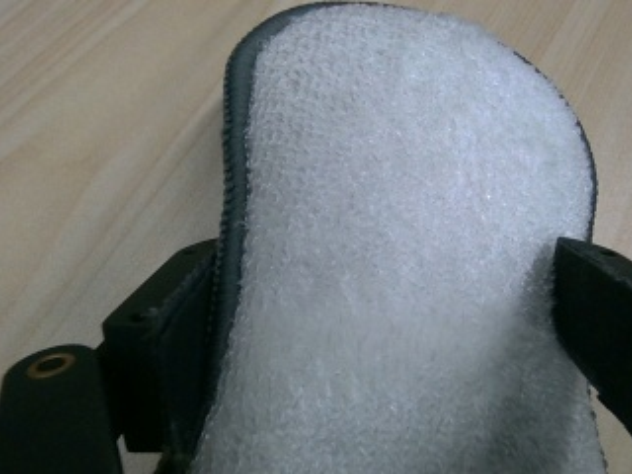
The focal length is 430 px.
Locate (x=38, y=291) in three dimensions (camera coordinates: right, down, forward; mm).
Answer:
(-67, 13, 110)

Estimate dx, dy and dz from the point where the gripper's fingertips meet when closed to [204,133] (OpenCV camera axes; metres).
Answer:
(-0.051, -0.037, 0.012)

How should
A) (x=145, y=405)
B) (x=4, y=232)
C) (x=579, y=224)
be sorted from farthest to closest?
(x=4, y=232), (x=579, y=224), (x=145, y=405)

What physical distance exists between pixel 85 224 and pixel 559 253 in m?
0.115

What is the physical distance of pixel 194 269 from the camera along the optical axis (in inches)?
3.19

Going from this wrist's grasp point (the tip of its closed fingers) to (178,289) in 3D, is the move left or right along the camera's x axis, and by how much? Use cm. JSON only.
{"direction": "left", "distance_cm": 4.3}

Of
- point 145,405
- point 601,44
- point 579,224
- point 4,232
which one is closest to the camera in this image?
point 145,405

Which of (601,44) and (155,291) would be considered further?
(601,44)

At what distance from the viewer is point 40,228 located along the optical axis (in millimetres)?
115

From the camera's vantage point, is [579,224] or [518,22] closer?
[579,224]

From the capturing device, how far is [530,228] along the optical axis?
8.8 cm

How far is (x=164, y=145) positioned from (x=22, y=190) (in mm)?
38

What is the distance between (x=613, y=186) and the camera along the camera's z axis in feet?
0.391

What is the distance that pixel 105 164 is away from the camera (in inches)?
4.77

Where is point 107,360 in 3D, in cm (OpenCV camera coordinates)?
(-3.0, 1.8, 6.5)

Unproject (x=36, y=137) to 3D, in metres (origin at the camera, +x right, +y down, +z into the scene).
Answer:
(-0.076, -0.027, 0.124)

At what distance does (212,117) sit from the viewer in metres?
0.126

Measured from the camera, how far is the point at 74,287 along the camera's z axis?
111 millimetres

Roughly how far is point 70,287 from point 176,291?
0.173ft

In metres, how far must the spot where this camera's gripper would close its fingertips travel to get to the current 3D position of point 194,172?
0.059

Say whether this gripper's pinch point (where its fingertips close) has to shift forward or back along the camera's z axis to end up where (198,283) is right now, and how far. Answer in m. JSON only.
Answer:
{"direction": "back", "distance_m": 0.032}

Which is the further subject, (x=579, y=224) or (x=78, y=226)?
(x=78, y=226)

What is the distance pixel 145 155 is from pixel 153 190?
1.1cm

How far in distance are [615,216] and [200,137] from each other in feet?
0.397

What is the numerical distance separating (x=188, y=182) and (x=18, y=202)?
0.141 ft

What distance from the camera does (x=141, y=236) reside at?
115 mm

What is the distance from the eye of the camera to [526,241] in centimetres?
8.7
